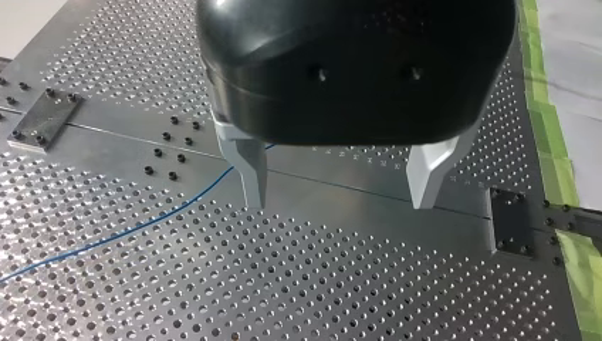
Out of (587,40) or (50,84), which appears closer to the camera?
(50,84)

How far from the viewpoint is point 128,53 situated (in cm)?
66.2

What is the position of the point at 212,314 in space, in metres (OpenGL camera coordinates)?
(-0.097, -0.136, -0.450)

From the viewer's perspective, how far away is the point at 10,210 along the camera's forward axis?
0.487 m

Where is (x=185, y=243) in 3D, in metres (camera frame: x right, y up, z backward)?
(-0.137, -0.068, -0.491)

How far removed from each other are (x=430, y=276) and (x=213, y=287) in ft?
0.825

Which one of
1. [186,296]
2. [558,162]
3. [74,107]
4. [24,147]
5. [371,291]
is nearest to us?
[186,296]

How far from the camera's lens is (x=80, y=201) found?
50.4 centimetres

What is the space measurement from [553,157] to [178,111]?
56.1 cm

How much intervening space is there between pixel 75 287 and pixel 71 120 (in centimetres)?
23.9

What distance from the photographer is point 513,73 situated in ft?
2.531

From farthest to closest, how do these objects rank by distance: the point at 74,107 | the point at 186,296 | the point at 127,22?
the point at 127,22, the point at 74,107, the point at 186,296

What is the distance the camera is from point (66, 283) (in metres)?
0.448

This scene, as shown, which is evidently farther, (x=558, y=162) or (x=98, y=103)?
(x=558, y=162)

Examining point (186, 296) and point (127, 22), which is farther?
point (127, 22)

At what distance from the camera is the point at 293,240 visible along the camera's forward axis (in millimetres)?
514

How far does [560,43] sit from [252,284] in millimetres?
783

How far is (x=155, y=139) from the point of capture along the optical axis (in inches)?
22.53

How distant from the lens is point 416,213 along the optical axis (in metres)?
0.562

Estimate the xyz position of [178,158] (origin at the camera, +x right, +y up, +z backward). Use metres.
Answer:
(-0.165, 0.033, -0.557)

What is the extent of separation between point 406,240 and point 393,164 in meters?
0.122

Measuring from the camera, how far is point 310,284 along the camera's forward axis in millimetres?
483

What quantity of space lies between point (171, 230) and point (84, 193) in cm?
11.4
